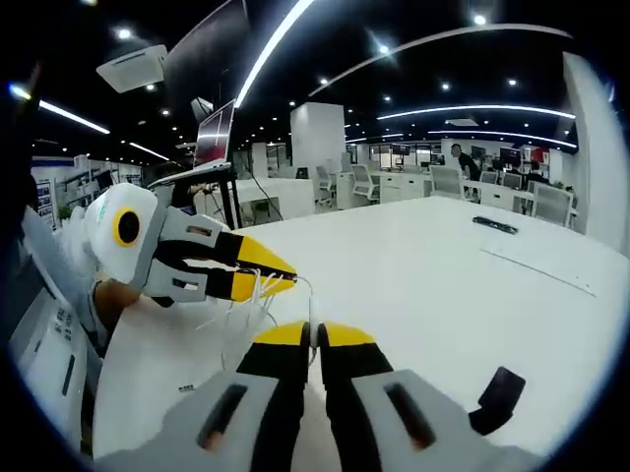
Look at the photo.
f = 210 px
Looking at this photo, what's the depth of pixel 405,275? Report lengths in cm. approximately 26.3 cm
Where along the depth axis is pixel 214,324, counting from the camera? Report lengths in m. approximately 0.188 m
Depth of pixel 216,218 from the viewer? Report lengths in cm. approximately 173.4 cm
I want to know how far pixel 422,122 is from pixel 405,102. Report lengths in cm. approximately 107.3 cm
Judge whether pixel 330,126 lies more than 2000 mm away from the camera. yes
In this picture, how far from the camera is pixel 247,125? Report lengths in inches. approximately 198.5 in
